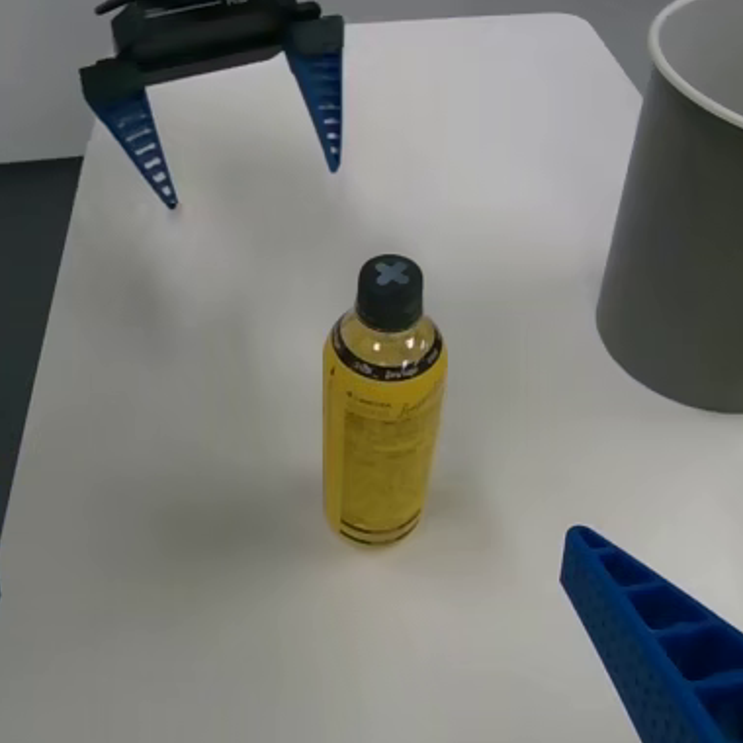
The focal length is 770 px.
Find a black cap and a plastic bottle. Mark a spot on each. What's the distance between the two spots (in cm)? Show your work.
Black cap: at (384, 292), depth ≈ 31.9 cm
Plastic bottle: at (384, 374), depth ≈ 34.2 cm
Gap in the image plane ≈ 3.5 cm
Depth gap = 34.2 − 31.9 = 2.3 cm
Distance = √(gap in the image plane² + depth gap²) = √(3.5² + 2.3²) = 4.2 cm
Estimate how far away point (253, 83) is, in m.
0.804
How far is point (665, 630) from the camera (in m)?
0.127
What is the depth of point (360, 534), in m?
0.433
